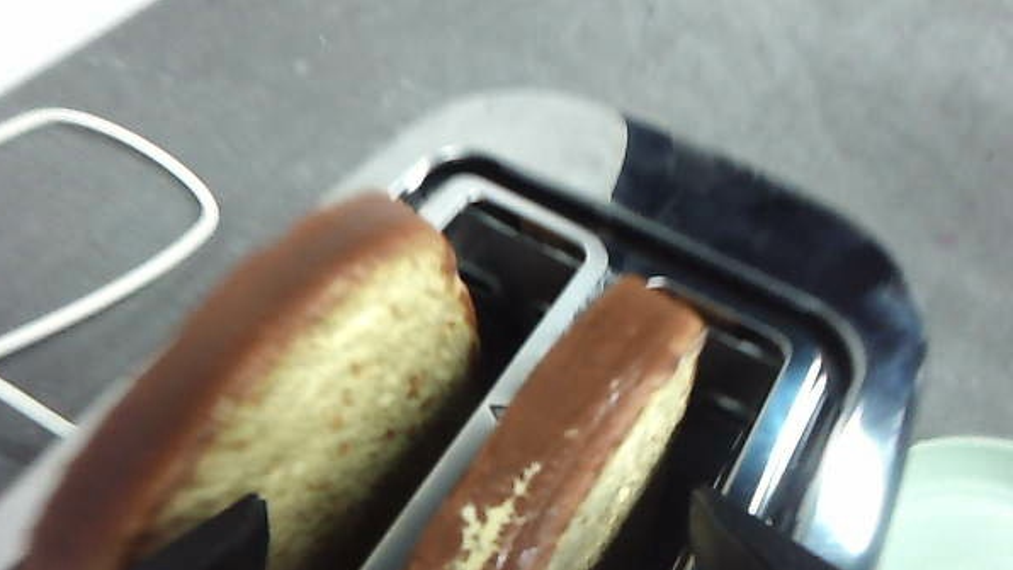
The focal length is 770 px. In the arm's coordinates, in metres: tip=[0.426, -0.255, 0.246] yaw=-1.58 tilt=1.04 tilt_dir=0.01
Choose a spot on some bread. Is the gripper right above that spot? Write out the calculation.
Bread: at (548, 502)
Where the gripper would land: (488, 511)
Offset right in the picture ≈ 0.009 m
Offset up in the picture ≈ -0.002 m
Picture right, in the arm's axes = (cos(yaw), sin(yaw)) = (cos(-1.58), sin(-1.58)) = (-0.009, -1.000)
Picture up, in the arm's axes = (-sin(yaw), cos(yaw)) = (1.000, -0.009)
Move = offset right * picture right + offset up * picture up = 0.009 * (-0.009, -1.000) + (-0.002) * (1.000, -0.009) = (-0.002, -0.009) m
Target = tip + move = (0.426, -0.255) + (-0.002, -0.009) = (0.424, -0.264) m
Length of the move = sqrt((-0.002)^2 + (-0.009)^2) = 0.009 m
Lined up (within 0.02 m)? 0.009 < 0.02, so yes
